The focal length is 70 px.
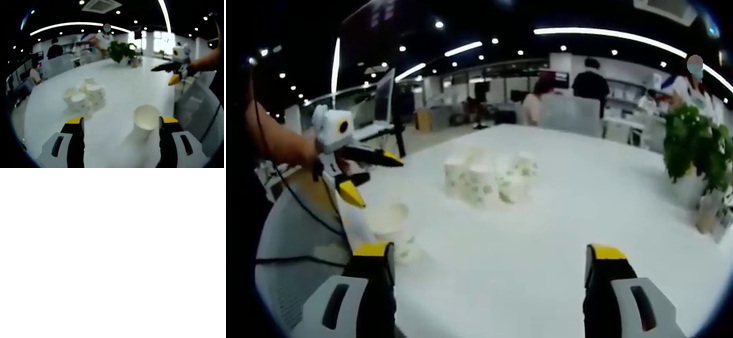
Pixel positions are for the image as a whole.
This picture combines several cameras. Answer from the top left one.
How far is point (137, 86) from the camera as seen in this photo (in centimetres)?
43.5

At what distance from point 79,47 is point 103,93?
528.8 cm

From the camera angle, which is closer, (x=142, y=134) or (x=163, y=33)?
(x=142, y=134)

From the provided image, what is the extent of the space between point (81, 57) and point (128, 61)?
7.313ft

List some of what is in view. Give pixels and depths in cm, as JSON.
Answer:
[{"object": "single paper cup", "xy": [147, 120], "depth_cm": 14.5}, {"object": "potted plant", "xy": [121, 51], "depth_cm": 70.3}, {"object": "white table", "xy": [115, 84], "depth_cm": 46.7}]

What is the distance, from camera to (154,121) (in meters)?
0.141

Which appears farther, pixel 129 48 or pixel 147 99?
pixel 129 48

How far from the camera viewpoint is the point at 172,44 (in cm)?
330.1

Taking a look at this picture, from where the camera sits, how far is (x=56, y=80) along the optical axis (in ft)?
1.916

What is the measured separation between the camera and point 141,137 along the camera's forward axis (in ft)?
0.550

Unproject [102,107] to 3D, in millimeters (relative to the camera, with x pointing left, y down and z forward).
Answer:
(68, 86, 289)

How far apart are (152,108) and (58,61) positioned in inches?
46.91

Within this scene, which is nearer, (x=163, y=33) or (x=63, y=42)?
(x=63, y=42)

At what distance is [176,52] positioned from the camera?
0.205 meters

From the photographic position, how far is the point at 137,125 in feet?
0.432

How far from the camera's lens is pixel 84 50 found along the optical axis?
437.9cm

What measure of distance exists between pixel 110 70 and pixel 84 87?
453 mm

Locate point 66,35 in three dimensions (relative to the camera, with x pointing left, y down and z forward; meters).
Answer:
(3.383, -3.232, 2.957)
